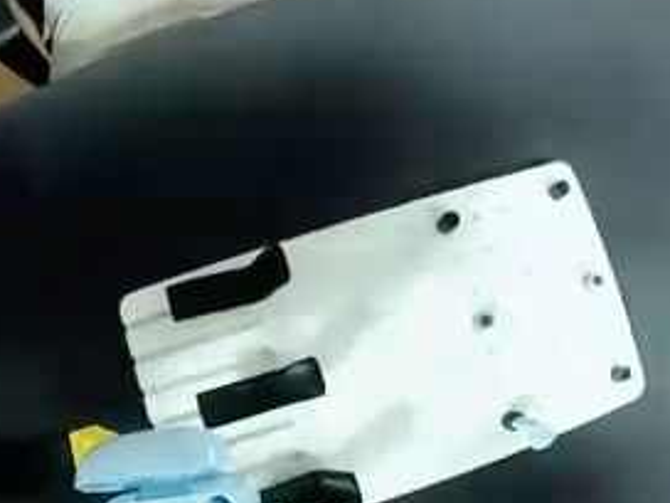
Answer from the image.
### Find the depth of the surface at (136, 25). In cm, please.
60.3 centimeters

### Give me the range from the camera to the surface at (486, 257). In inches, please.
11.9 inches

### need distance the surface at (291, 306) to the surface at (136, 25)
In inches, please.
20.0 inches

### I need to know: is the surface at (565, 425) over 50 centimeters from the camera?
no

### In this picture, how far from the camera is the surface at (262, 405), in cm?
25.8 centimeters

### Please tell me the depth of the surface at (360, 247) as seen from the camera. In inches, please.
11.9 inches

